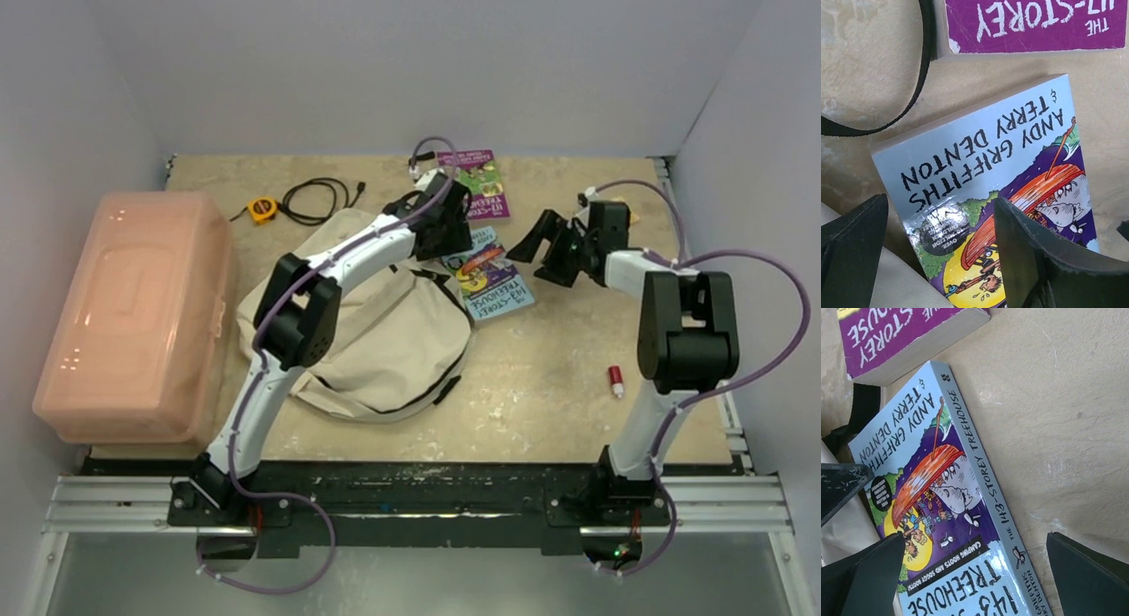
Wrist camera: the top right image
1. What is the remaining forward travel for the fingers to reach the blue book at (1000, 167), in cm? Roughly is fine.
3 centimeters.
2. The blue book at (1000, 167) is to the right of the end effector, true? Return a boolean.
True
